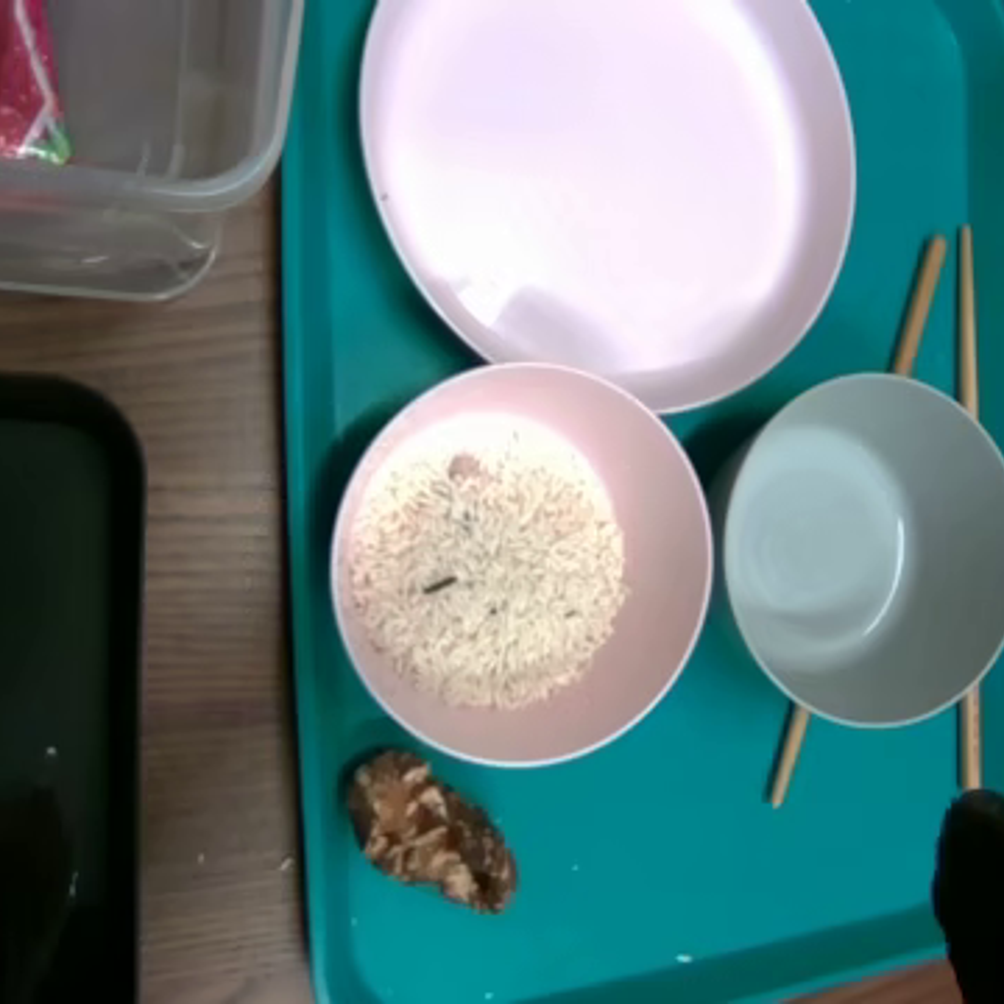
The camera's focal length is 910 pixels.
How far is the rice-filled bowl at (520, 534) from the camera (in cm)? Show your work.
Physical span: about 12.0 cm
Edge pixels: (522, 366), (522, 765)
Span in the image = 765 - 366 = 399 px
Distance from the camera = focal length * physical span / span in the image = 910 * 12.0 / 399 = 27.4 cm
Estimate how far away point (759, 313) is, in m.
0.337
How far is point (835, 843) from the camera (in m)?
0.365
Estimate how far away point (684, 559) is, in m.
0.292
